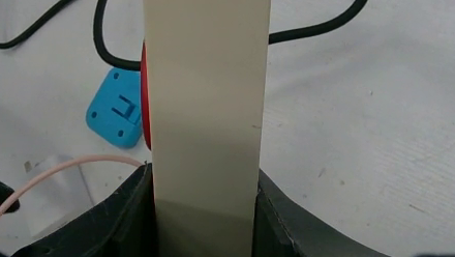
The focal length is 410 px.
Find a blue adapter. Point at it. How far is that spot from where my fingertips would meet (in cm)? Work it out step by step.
Where the fingertips would meet: at (201, 175), depth ≈ 14.9 cm
Blue adapter: at (116, 108), depth ≈ 35.2 cm
Forward = object depth - fingertip depth = 35.2 - 14.9 = 20.3 cm
Right of the fingertips ≈ -7.5 cm
Down from the fingertips ≈ -3.4 cm
Total distance = sqrt(forward^2 + right^2 + down^2) = sqrt(20.3^2 + (-7.5)^2 + (-3.4)^2) = 21.9 cm
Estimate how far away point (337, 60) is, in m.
0.299
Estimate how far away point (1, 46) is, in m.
0.443
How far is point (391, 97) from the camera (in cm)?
27.9
